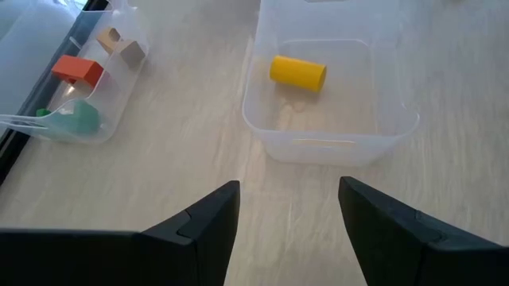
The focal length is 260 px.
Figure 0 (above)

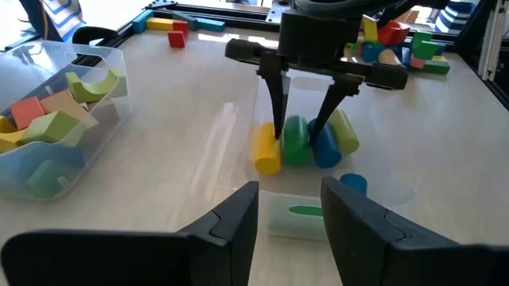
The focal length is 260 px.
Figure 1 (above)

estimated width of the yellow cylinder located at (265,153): 0.033 meters.
